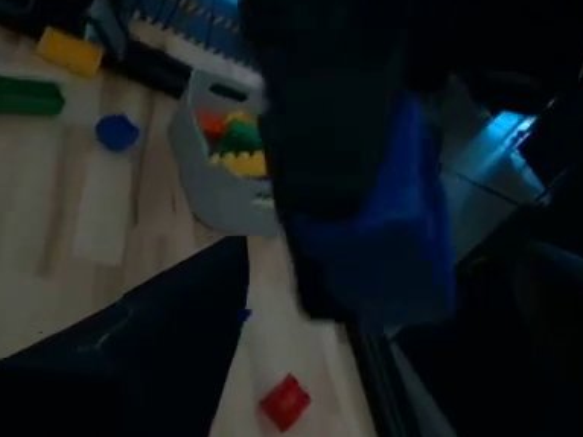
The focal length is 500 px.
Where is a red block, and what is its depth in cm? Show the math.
Location: (285, 402)
Endpoints: (270, 417), (302, 389)
Span in pixels = sqrt((302 - 270)^2 + (417 - 389)^2) = 43 px
Physical span: about 3.4 cm
Depth = focal length * physical span / span in pixels = 500 * 3.4 / 43 = 39.5 cm
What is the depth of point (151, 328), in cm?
6.5
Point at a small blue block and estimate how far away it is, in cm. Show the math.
Location: (116, 131)
Endpoints: (101, 118), (128, 145)
Span in pixels = sqrt((128 - 101)^2 + (145 - 118)^2) = 38 px
Physical span: about 3.9 cm
Depth = focal length * physical span / span in pixels = 500 * 3.9 / 38 = 51.3 cm
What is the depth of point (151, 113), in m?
0.62
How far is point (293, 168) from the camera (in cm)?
8.3
